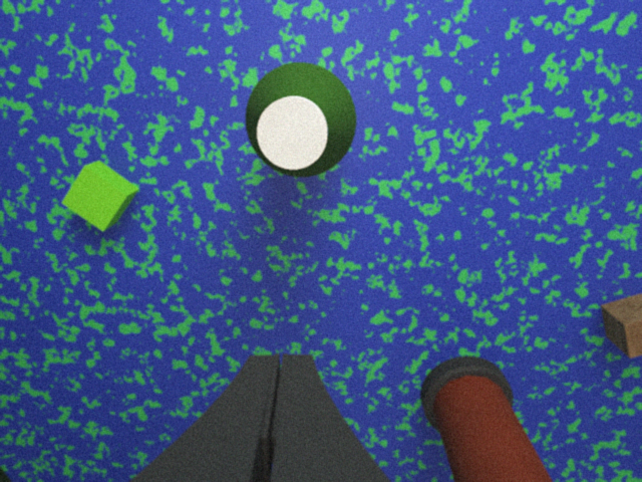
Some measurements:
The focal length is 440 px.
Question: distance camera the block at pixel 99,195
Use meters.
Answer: Maybe 0.371 m.

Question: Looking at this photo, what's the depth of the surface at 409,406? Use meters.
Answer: Roughly 0.470 m from the viewpoint.

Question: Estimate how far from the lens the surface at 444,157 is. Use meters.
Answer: Close to 0.380 m.

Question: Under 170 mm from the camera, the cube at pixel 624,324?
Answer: no

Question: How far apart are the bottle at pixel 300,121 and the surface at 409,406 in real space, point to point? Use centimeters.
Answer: roughly 37.7 cm

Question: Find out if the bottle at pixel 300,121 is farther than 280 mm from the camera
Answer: no

